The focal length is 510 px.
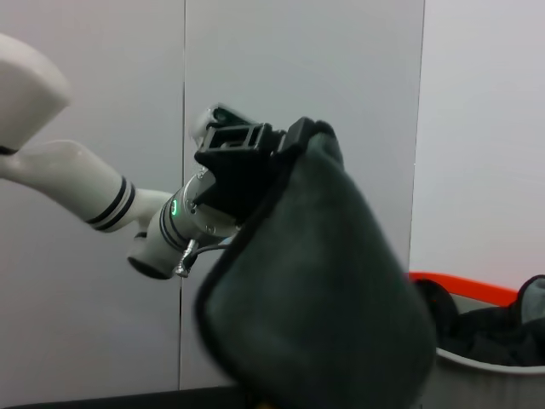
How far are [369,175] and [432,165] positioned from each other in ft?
0.34

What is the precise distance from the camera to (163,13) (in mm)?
748

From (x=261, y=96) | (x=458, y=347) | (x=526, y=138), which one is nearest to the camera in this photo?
(x=458, y=347)

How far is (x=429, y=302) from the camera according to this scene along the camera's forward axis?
72.0 cm

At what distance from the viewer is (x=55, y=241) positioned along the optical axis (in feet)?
2.37

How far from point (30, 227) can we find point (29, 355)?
17.8 centimetres

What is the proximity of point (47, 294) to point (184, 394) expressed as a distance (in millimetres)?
246

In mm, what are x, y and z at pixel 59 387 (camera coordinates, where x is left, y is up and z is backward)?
(309, -256, -735)

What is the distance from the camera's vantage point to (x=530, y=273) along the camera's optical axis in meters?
0.67

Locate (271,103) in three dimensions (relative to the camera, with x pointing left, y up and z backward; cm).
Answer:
(1.1, 16.1, -81.2)

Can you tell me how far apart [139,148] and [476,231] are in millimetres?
507

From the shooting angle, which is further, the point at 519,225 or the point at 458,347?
the point at 519,225

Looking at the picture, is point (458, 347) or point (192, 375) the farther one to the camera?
point (192, 375)

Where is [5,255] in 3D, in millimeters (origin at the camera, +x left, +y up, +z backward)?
(368, -66, -703)

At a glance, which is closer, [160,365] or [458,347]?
[458,347]

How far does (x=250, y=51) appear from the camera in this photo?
79.5 centimetres

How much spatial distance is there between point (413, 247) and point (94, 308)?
0.53m

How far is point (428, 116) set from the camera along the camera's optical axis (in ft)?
2.87

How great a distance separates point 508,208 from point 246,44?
1.471ft

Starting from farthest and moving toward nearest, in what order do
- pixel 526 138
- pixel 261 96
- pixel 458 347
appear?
1. pixel 261 96
2. pixel 526 138
3. pixel 458 347

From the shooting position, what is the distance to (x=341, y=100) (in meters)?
0.85

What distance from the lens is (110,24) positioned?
72.6 cm

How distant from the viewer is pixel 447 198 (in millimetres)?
827
